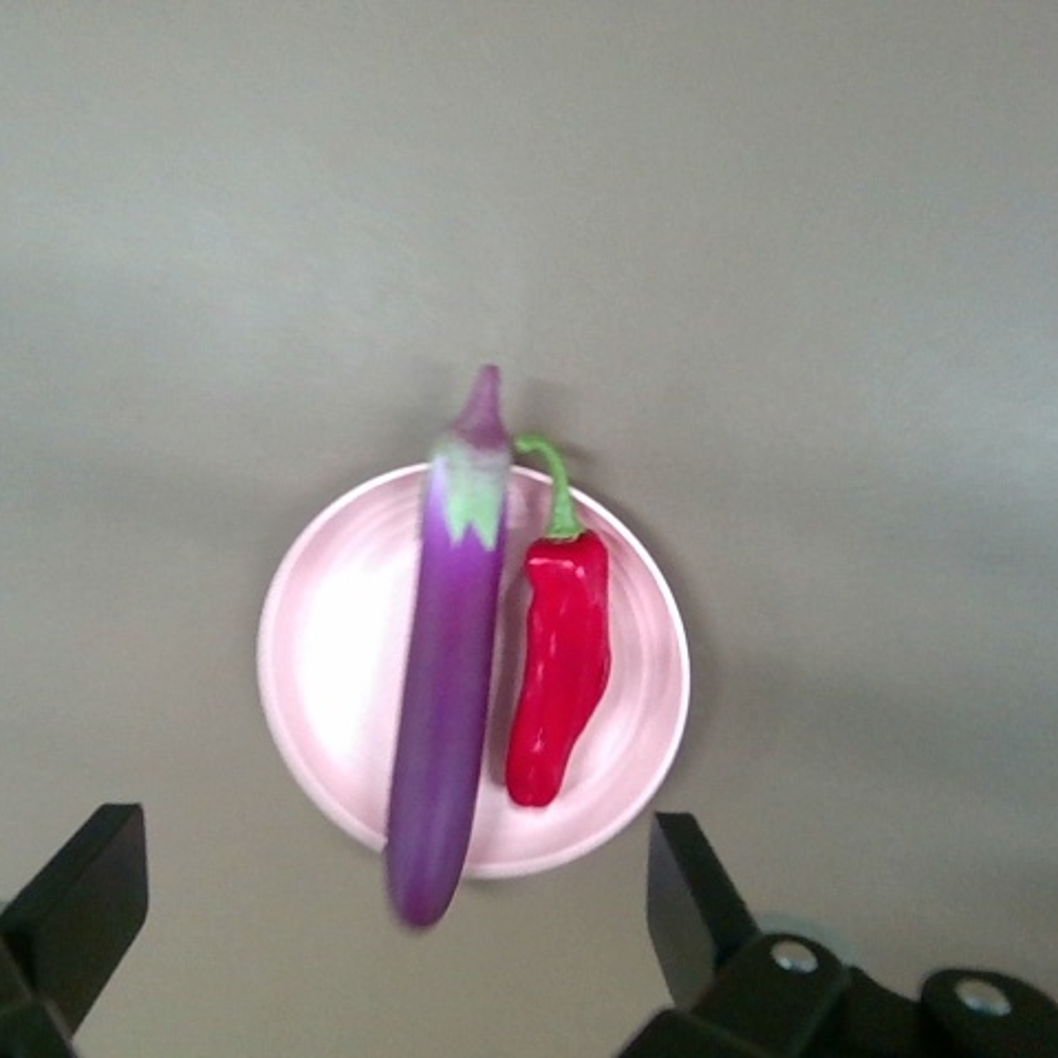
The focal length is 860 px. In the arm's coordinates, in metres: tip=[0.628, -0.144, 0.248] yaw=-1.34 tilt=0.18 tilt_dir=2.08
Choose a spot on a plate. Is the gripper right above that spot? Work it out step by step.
Plate: pixel (338, 664)
Where the gripper would land: (520, 600)
Gap right in the picture: about -0.090 m
Gap up in the picture: about -0.033 m
Picture right, in the arm's axes = (cos(yaw), sin(yaw)) = (cos(-1.34), sin(-1.34)) = (0.229, -0.973)
Picture up, in the arm's axes = (-sin(yaw), cos(yaw)) = (0.973, 0.229)
Move = gap right * picture right + gap up * picture up = -0.090 * (0.229, -0.973) + (-0.033) * (0.973, 0.229) = (-0.053, 0.080) m
Goal = tip + move = (0.628, -0.144) + (-0.053, 0.080) = (0.575, -0.064) m
Length of the move = sqrt((-0.053)^2 + 0.080^2) = 0.096 m
Lined up (within 0.02 m)? 0.096 >= 0.02, so no
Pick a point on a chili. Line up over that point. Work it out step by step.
Chili: pixel (560, 664)
Where the gripper would land: (520, 600)
Gap right in the picture: about 0.020 m
Gap up in the picture: about -0.020 m
Picture right, in the arm's axes = (cos(yaw), sin(yaw)) = (cos(-1.34), sin(-1.34)) = (0.229, -0.973)
Picture up, in the arm's axes = (-sin(yaw), cos(yaw)) = (0.973, 0.229)
Move = gap right * picture right + gap up * picture up = 0.020 * (0.229, -0.973) + (-0.020) * (0.973, 0.229) = (-0.015, -0.024) m
Goal = tip + move = (0.628, -0.144) + (-0.015, -0.024) = (0.613, -0.168) m
Length of the move = sqrt((-0.015)^2 + (-0.024)^2) = 0.028 m
Lined up before moving (within 0.02 m)? 0.028 >= 0.02, so no
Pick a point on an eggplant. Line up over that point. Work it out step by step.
Eggplant: pixel (457, 686)
Where the gripper would land: (520, 600)
Gap right in the picture: about -0.023 m
Gap up in the picture: about -0.027 m
Picture right, in the arm's axes = (cos(yaw), sin(yaw)) = (cos(-1.34), sin(-1.34)) = (0.229, -0.973)
Picture up, in the arm's axes = (-sin(yaw), cos(yaw)) = (0.973, 0.229)
Move = gap right * picture right + gap up * picture up = -0.023 * (0.229, -0.973) + (-0.027) * (0.973, 0.229) = (-0.032, 0.016) m
Goal = tip + move = (0.628, -0.144) + (-0.032, 0.016) = (0.596, -0.128) m
Length of the move = sqrt((-0.032)^2 + 0.016^2) = 0.036 m
Lined up before moving (within 0.02 m)? 0.036 >= 0.02, so no
